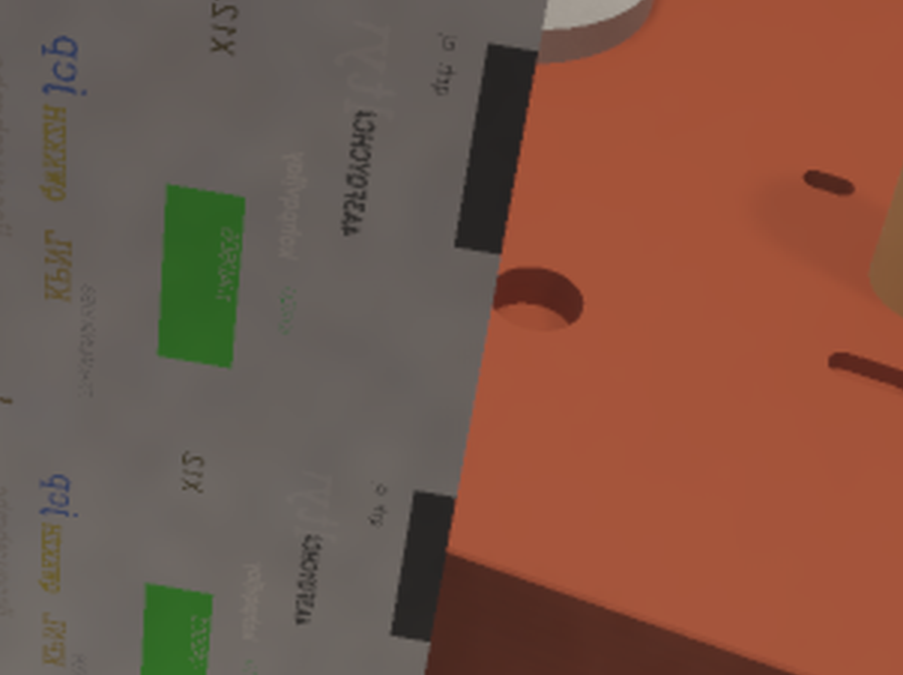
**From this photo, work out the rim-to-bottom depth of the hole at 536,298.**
0.008 meters.

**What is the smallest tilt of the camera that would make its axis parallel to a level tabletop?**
43°.

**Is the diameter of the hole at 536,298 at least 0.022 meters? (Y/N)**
N.

